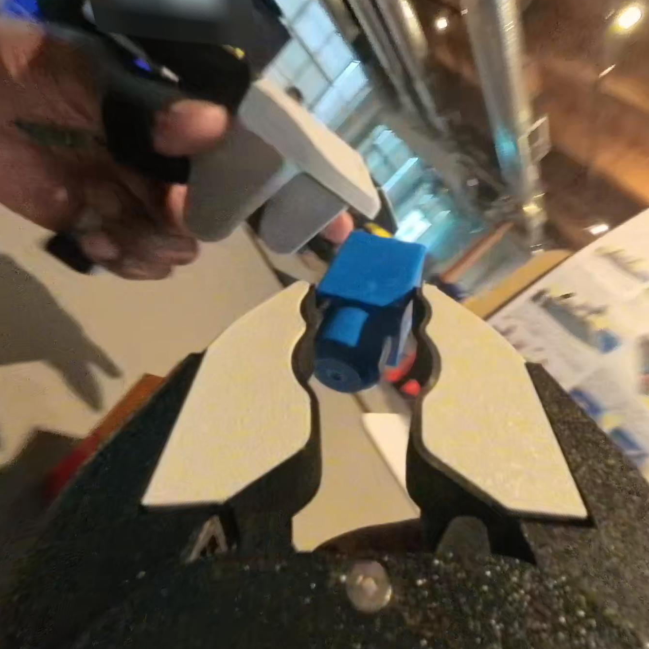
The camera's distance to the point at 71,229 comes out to 7.6 inches.
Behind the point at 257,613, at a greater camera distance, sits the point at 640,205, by 160.0 inches.
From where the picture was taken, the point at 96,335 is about 11.7 inches away.
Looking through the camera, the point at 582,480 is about 2.4 inches away.
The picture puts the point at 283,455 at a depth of 2.8 inches.
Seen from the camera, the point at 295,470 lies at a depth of 2.9 inches.
